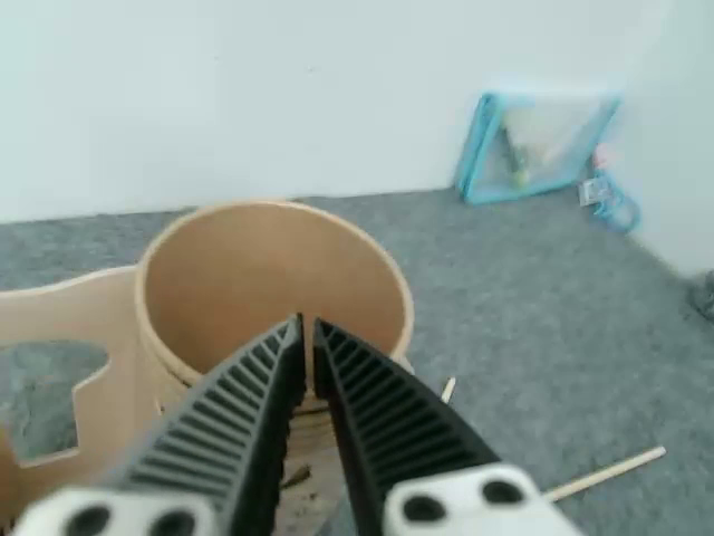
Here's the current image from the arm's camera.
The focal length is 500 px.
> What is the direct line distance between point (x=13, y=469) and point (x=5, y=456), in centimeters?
0.8 centimeters
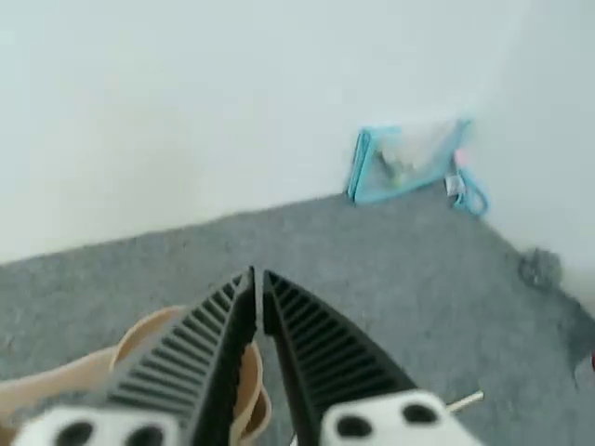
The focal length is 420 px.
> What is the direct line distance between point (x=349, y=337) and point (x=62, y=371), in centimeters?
20.6 centimeters
